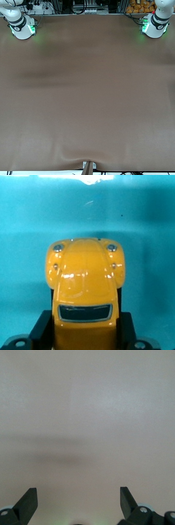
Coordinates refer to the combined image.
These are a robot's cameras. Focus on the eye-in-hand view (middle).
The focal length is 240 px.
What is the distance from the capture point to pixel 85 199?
0.199 m

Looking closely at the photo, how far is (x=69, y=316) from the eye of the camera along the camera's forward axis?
0.137 meters

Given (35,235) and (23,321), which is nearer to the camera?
(35,235)

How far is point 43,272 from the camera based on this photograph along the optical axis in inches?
8.64

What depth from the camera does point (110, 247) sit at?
0.147 meters

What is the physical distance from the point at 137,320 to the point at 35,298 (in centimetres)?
9.5

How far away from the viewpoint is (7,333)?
0.238 m

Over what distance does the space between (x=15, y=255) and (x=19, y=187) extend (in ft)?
0.191

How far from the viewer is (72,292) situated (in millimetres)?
138

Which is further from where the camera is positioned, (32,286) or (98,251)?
(32,286)

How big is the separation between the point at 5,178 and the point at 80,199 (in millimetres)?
63

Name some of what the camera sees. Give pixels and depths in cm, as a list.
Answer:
- yellow beetle car [85, 303]: 13.7 cm

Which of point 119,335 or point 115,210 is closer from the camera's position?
point 119,335

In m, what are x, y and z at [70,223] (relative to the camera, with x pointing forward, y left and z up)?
(0.205, 0.014, 0.033)

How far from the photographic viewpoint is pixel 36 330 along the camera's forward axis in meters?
0.141

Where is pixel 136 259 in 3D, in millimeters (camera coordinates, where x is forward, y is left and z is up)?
(211, -43, 3)

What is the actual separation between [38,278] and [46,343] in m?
0.084

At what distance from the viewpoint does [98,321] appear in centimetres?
13.7
